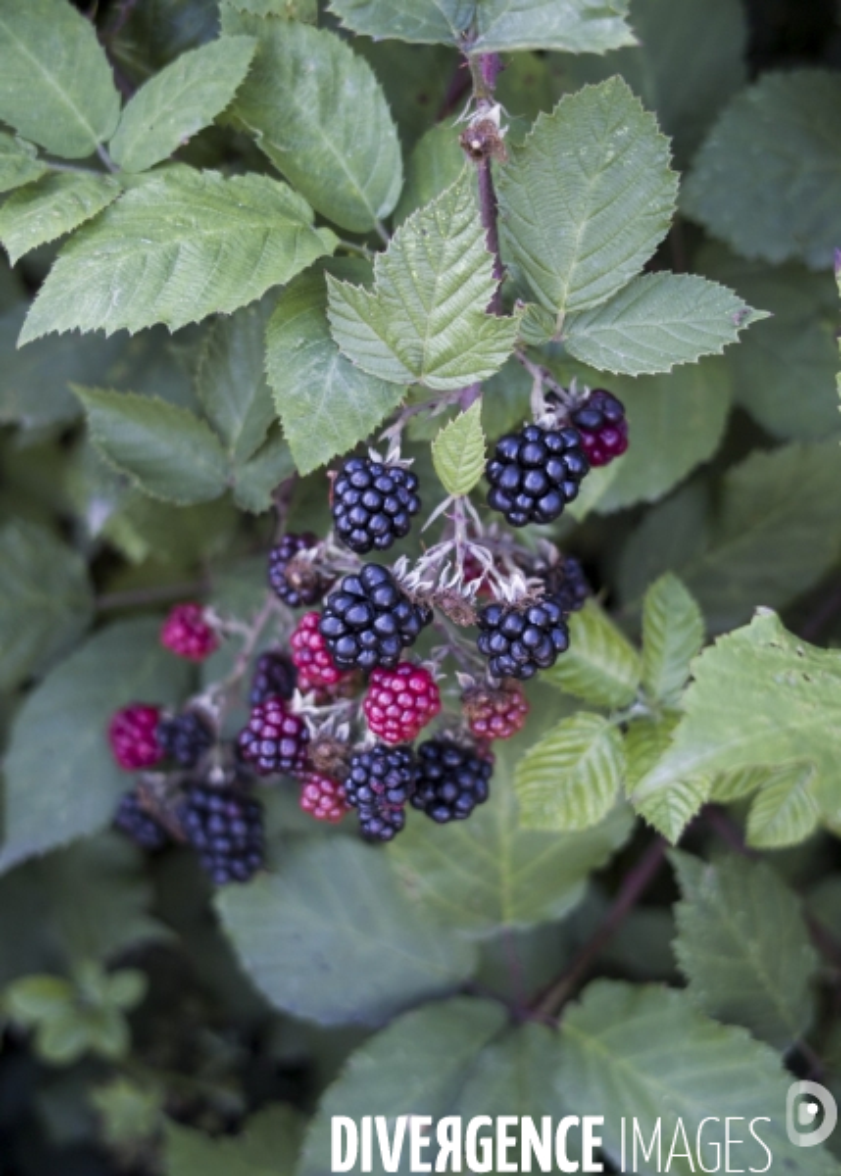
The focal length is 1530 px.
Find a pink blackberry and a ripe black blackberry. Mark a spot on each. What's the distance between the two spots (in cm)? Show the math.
Pink blackberry: pixel (400, 702), depth ~ 26.2 cm
Ripe black blackberry: pixel (371, 620), depth ~ 25.7 cm
Gap across the image ~ 1.5 cm
Depth gap = 26.2 - 25.7 = 0.5 cm
Total distance = sqrt(gap across the image**2 + depth gap**2) = sqrt(1.5**2 + 0.5**2) = 1.6 cm
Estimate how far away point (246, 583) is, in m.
0.367
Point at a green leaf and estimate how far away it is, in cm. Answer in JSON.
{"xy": [177, 255], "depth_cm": 26.5}
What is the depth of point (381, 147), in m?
0.284
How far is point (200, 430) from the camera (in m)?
0.316
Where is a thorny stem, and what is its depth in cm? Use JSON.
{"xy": [602, 933], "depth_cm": 38.3}
